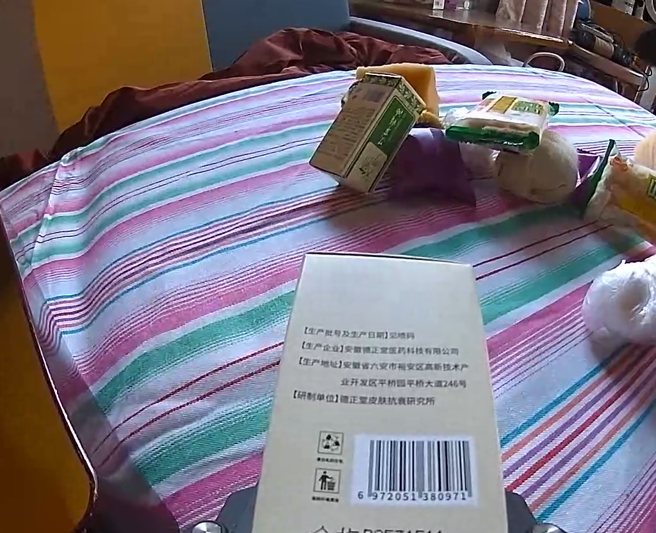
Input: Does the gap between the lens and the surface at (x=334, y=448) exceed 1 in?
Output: Yes.
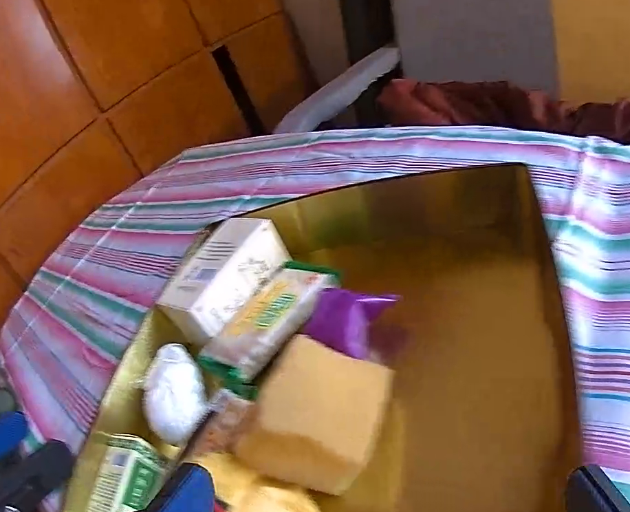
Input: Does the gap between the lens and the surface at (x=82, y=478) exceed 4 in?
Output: Yes.
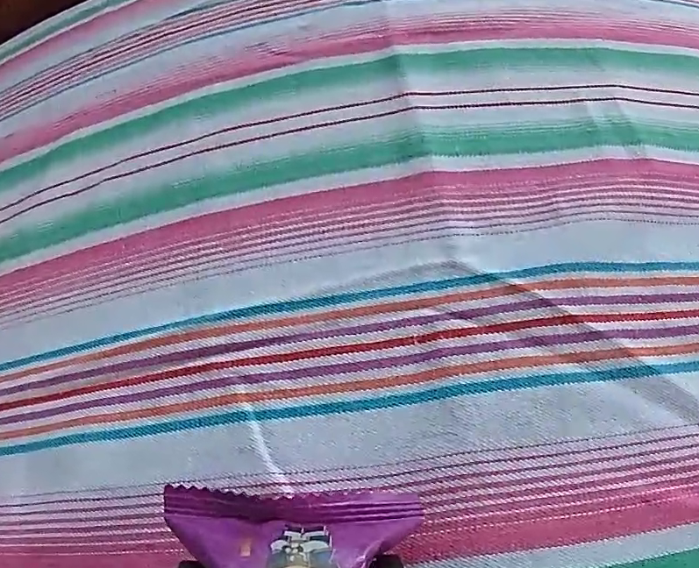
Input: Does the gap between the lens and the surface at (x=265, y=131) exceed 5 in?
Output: Yes.
